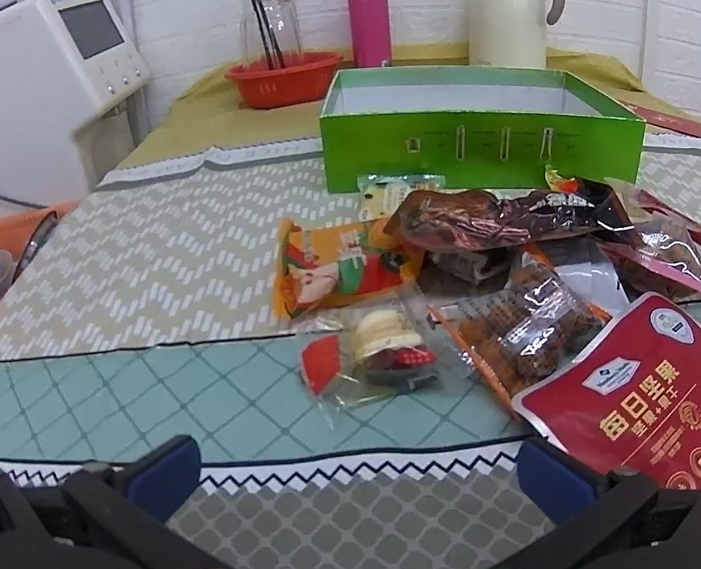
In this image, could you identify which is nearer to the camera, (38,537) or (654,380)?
(38,537)

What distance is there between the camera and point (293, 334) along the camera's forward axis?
0.264 metres

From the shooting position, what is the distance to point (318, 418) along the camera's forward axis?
0.215m

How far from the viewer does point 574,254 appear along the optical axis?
0.255 m

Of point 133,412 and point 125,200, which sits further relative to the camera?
point 125,200

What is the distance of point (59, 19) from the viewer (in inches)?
20.72

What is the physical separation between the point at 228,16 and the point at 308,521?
2.706ft

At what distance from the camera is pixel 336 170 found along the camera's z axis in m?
0.390

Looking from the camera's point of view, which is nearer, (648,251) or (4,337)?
(648,251)

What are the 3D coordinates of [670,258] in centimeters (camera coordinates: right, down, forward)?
(18.1, -1.8, 23.4)

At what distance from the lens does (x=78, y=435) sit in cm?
21.3

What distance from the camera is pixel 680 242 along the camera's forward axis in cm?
23.4

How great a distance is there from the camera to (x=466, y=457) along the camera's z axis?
0.190m

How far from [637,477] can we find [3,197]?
876 mm

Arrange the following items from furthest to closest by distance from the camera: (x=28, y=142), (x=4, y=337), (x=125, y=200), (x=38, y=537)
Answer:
(x=28, y=142) > (x=125, y=200) > (x=4, y=337) > (x=38, y=537)

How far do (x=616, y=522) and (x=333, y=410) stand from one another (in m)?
0.161

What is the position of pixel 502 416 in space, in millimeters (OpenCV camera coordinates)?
(68, 58, 206)

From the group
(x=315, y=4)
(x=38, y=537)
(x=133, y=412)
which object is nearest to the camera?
(x=38, y=537)

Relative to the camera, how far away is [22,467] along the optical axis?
19.6 cm

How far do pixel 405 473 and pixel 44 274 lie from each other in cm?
33.8

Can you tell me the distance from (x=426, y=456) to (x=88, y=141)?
705 millimetres

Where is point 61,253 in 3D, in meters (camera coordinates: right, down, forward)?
(-0.257, -0.032, 0.381)

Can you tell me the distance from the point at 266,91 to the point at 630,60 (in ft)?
2.295
